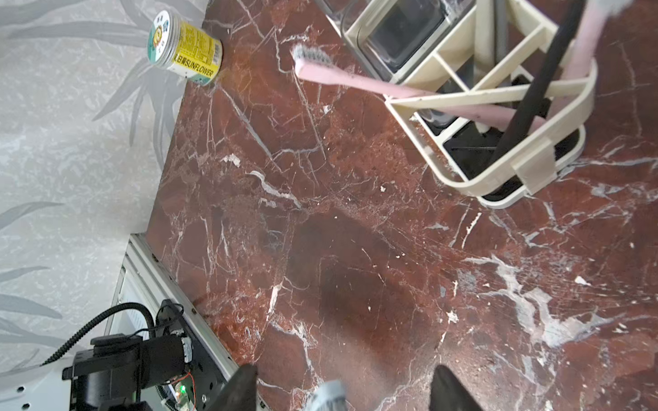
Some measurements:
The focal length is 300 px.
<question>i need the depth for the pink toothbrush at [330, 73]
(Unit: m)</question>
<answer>I'd say 0.163 m.</answer>
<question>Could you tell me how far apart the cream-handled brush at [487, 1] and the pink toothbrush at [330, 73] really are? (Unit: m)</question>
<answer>That's roughly 0.083 m.</answer>
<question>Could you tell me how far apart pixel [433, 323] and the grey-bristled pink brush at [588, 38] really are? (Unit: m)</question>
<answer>roughly 0.224 m</answer>
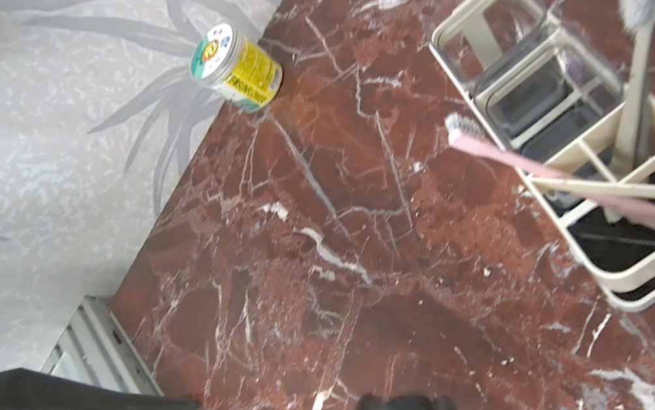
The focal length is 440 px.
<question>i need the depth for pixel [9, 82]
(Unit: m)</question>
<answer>I'd say 0.594 m.</answer>
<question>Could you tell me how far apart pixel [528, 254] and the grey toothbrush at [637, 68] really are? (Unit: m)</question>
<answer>That's roughly 0.181 m.</answer>
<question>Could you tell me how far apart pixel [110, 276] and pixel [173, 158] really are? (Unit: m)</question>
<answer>roughly 0.191 m</answer>
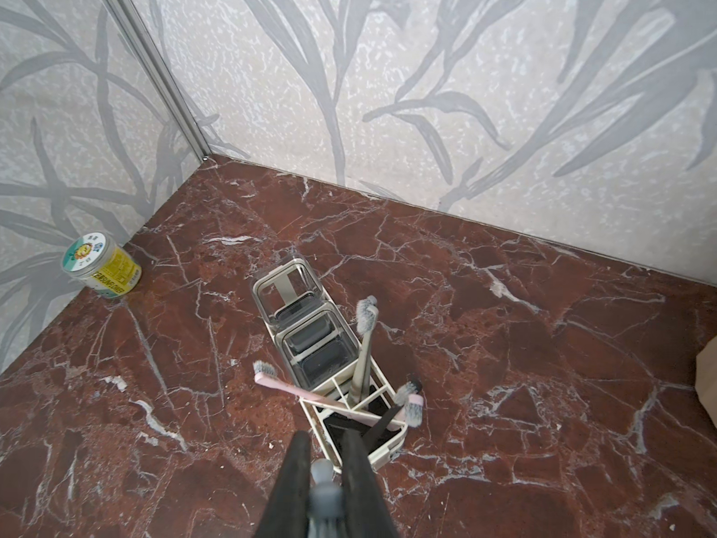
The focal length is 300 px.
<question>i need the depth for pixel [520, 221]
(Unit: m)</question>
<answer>I'd say 0.512 m.</answer>
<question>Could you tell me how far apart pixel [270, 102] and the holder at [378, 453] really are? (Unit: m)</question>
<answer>That's roughly 0.549 m.</answer>
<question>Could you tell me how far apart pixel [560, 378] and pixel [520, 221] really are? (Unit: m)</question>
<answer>roughly 0.227 m</answer>
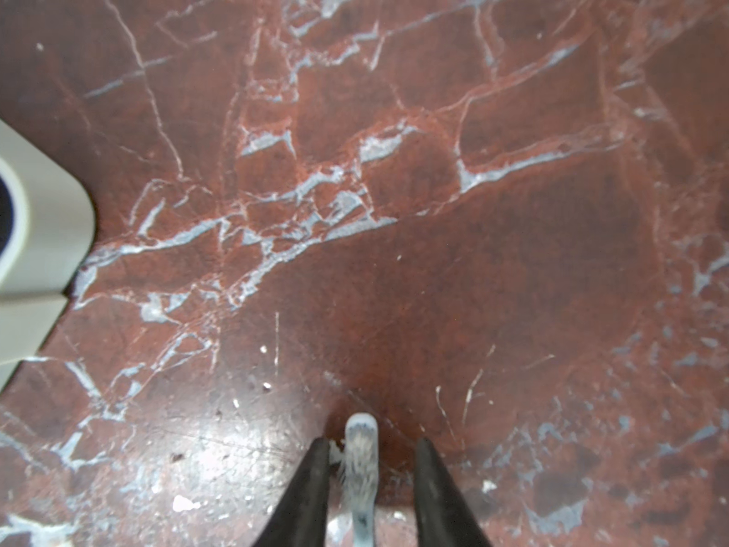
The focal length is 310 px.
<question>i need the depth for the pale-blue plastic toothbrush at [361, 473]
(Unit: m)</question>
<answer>I'd say 0.093 m.</answer>
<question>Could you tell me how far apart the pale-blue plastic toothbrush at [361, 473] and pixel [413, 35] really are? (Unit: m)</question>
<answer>That's roughly 0.124 m.</answer>
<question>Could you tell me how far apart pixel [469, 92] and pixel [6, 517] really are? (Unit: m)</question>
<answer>roughly 0.196 m</answer>
